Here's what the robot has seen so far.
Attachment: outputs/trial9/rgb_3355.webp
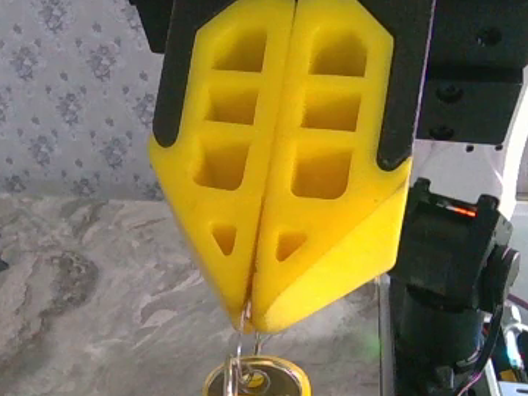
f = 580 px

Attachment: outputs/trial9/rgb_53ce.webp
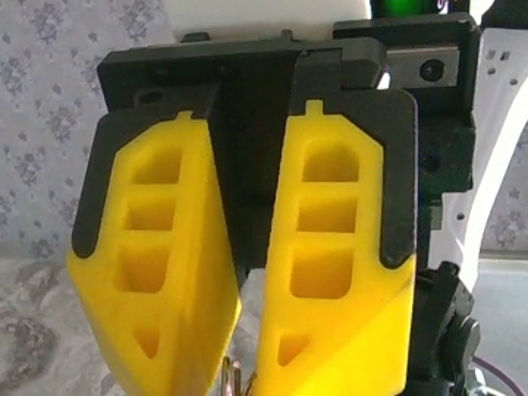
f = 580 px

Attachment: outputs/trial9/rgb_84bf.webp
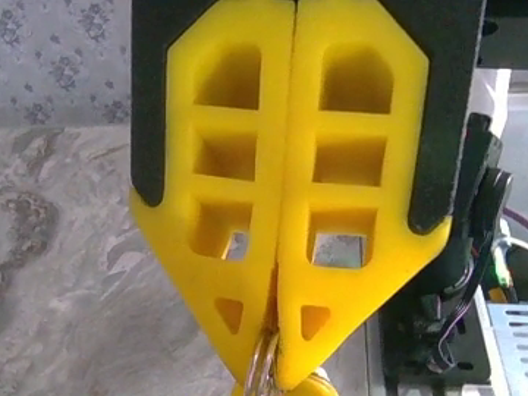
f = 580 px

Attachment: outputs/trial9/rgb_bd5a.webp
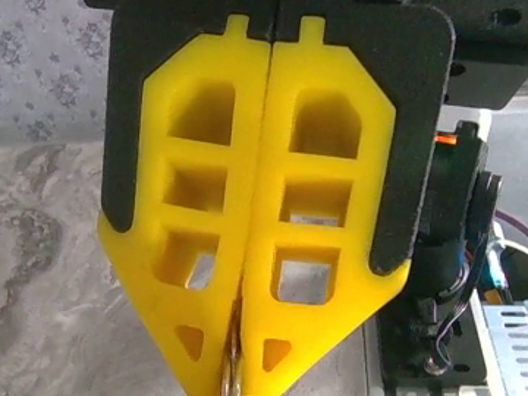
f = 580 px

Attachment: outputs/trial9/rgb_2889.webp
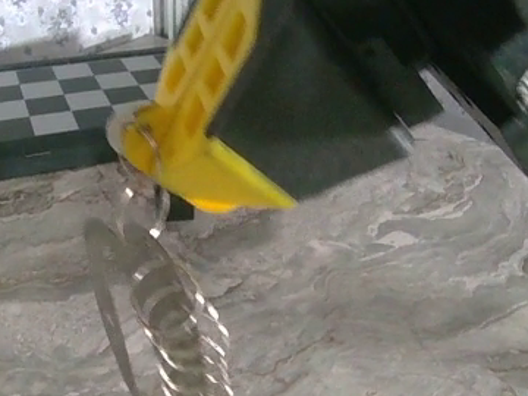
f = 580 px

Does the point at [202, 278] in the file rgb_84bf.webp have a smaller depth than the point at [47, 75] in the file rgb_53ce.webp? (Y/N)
Y

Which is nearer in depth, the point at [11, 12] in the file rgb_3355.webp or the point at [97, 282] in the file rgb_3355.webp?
the point at [97, 282] in the file rgb_3355.webp

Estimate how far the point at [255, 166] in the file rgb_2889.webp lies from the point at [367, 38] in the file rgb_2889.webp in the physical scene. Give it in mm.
approx. 40 millimeters

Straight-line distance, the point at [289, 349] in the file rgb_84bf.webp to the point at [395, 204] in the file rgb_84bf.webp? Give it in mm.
approx. 29 millimeters

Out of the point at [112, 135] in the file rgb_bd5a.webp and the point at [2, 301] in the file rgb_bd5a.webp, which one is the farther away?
the point at [2, 301] in the file rgb_bd5a.webp

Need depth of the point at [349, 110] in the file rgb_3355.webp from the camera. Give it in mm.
approx. 110 millimeters

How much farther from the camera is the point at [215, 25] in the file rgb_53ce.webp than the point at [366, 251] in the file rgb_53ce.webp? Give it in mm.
approx. 54 millimeters

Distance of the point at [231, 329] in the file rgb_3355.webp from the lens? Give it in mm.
approx. 523 millimeters

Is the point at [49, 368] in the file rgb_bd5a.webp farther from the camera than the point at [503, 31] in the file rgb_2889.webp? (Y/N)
Y

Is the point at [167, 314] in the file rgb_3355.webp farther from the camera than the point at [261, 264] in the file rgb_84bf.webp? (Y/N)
Y

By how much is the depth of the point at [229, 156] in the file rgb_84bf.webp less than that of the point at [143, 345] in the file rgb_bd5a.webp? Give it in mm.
352 millimeters

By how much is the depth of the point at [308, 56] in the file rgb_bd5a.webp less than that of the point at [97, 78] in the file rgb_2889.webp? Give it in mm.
530 millimeters

